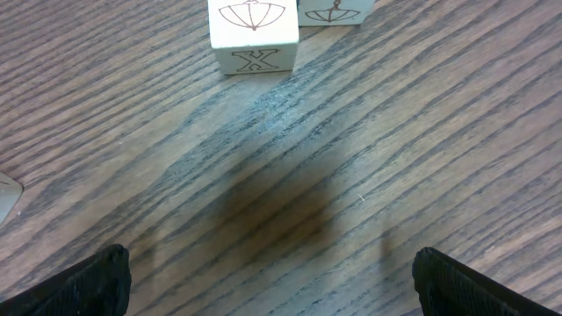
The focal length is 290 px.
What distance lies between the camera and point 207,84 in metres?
0.123

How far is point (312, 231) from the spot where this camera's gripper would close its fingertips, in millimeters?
31

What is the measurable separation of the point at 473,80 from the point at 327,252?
100 millimetres

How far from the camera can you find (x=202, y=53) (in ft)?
0.405

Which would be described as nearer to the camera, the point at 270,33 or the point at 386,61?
the point at 270,33

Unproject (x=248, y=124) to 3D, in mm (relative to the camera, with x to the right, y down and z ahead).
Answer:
(-13, -14, 123)

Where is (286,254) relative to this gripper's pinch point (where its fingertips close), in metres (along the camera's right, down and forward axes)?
(0.004, 0.007, 0.026)

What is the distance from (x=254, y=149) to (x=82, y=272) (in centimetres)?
7.2

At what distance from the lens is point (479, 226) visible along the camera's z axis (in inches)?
4.87

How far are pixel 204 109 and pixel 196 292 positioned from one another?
78mm

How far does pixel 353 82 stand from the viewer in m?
0.125

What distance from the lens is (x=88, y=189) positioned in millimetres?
120

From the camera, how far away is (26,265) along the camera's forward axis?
0.387 ft

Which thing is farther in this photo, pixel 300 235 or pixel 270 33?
pixel 300 235

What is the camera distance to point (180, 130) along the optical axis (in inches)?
4.80

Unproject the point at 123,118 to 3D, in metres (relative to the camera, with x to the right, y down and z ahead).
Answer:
(-0.066, -0.017, 0.121)

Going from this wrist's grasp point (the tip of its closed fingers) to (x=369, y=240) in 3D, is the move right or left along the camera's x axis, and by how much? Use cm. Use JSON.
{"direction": "right", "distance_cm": 3.9}

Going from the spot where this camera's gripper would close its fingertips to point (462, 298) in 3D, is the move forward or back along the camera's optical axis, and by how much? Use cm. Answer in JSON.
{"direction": "back", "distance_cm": 2.4}

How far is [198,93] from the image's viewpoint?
0.123 m

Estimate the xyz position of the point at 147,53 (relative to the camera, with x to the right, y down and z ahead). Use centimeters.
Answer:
(-5.7, -4.5, 12.3)

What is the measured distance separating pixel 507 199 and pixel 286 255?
10.0 cm

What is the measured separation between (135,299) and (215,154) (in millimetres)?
69

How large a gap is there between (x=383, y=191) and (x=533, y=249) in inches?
2.81

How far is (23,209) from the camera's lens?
0.389ft
